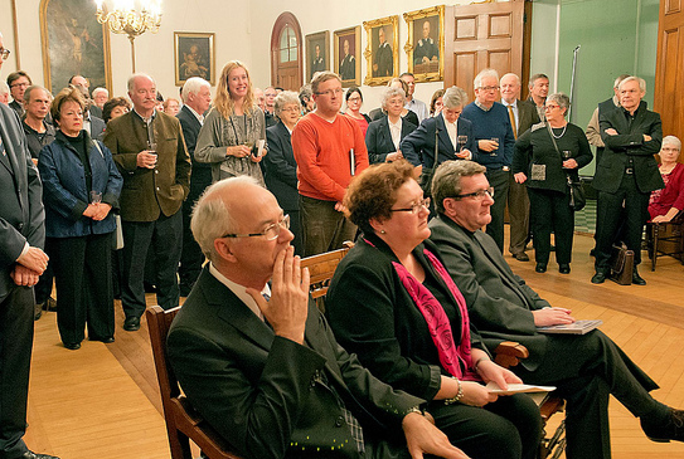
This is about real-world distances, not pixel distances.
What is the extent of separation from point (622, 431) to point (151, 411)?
7.66 ft

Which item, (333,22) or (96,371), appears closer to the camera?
(96,371)

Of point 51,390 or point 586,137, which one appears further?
point 586,137

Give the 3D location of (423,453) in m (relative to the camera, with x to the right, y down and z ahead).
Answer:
(0.23, 0.64, 1.98)

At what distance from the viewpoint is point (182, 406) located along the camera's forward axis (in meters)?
1.75

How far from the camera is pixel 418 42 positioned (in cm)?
1038

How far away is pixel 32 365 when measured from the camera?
4270 millimetres

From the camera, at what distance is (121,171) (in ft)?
16.0

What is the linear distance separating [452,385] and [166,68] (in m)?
13.5

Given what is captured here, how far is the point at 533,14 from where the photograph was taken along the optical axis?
10.3 metres

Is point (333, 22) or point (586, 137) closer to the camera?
point (586, 137)

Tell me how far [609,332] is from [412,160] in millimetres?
2301

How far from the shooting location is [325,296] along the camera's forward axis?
2.54 meters

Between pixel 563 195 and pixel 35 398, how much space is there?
4.82m

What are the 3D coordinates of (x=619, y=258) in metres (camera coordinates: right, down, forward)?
(2.48, 0.26, 6.29)

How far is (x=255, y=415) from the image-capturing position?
1632 millimetres

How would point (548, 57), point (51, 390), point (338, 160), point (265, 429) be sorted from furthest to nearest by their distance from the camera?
point (548, 57), point (338, 160), point (51, 390), point (265, 429)

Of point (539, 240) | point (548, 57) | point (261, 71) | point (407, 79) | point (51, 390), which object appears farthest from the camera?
point (261, 71)

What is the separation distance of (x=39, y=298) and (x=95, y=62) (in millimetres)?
9400

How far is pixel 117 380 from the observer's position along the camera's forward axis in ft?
13.2

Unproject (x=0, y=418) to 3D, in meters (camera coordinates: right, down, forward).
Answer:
(-1.42, 0.78, 2.87)

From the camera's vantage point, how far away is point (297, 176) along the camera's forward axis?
17.1 feet

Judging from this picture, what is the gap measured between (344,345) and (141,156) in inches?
117
